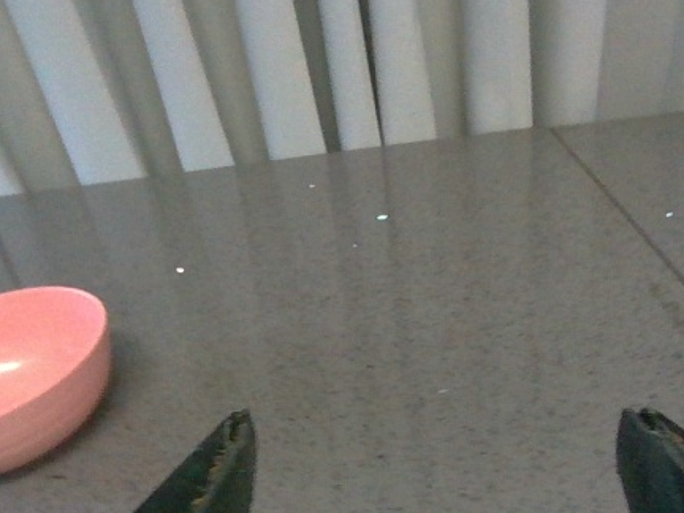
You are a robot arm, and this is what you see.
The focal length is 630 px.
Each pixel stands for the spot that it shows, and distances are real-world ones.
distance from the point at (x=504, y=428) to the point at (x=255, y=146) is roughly 20.8 inches
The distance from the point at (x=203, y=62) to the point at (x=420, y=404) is 19.9 inches.
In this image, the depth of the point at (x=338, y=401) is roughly 13.9 inches.
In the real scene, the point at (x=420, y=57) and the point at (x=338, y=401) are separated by 18.0 inches, point to point.
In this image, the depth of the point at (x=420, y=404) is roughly 13.4 inches.
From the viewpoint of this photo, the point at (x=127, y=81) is 28.4 inches away.
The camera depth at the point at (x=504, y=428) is 12.4 inches.
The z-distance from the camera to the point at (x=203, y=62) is 27.7 inches.
